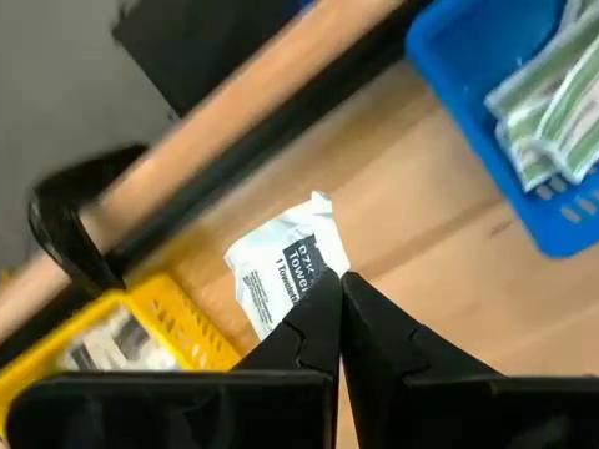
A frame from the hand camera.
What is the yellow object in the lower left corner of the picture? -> A yellow plastic basket
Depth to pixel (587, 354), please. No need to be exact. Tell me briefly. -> 24 centimeters from the camera.
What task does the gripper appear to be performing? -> Picking up a small packet
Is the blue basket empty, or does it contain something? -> The blue basket contains some green and white packets.
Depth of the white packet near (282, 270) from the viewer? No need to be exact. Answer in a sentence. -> It's about 13 centimeters away.
